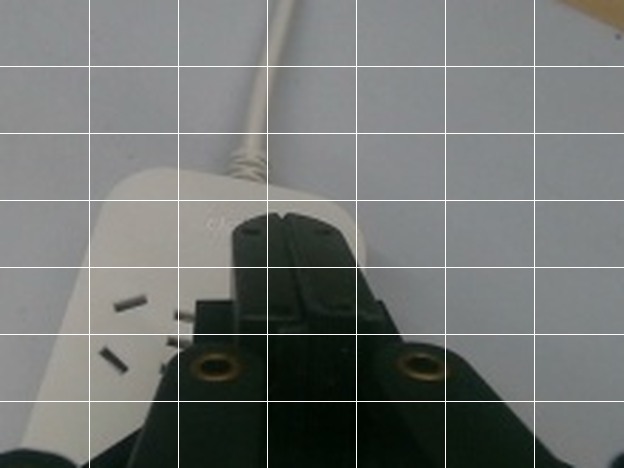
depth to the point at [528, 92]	23 cm
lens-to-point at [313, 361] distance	7 cm
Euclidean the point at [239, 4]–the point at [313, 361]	19 cm
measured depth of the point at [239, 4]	23 cm
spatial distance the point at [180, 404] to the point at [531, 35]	23 cm
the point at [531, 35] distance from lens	25 cm
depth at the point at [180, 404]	6 cm
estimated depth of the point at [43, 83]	20 cm
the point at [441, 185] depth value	21 cm
